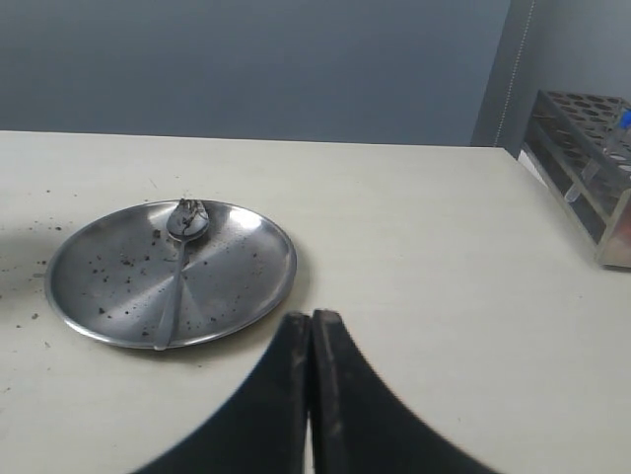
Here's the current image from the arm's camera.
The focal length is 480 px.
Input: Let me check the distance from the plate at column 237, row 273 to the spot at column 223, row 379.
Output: Somewhere around 11.1 centimeters.
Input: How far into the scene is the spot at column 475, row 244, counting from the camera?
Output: 49.8 centimeters or so.
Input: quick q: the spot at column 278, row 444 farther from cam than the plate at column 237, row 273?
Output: Nope
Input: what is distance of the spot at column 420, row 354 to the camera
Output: About 36.7 centimeters from the camera.
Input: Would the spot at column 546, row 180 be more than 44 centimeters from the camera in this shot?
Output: Yep
